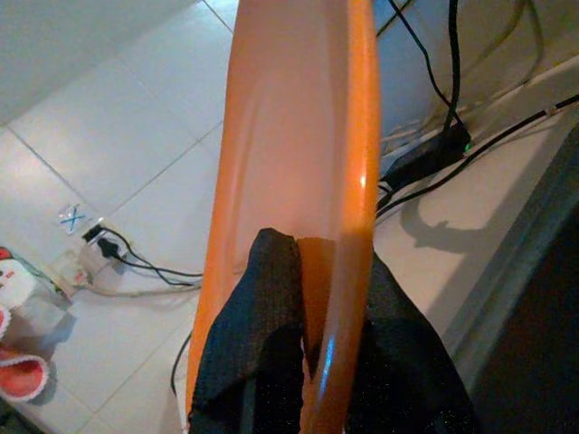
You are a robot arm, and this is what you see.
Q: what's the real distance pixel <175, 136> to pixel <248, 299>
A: 87.7 centimeters.
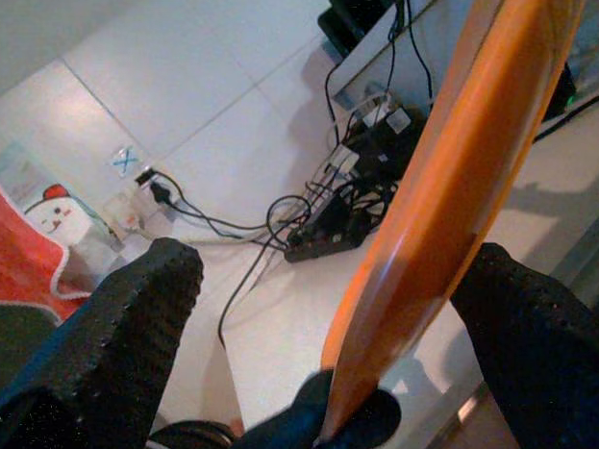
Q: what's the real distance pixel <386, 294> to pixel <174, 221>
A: 80.8 centimeters.
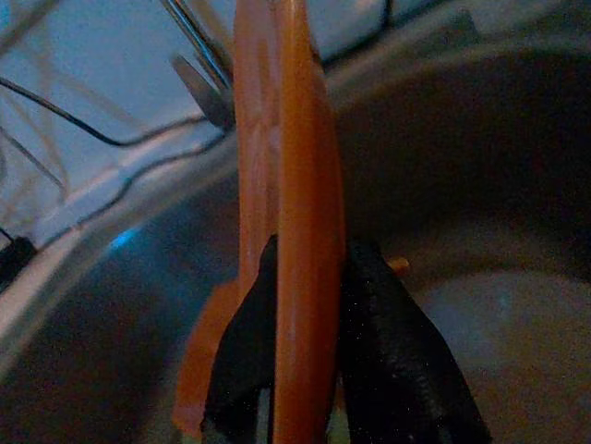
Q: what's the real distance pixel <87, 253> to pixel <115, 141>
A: 13.5 centimeters.
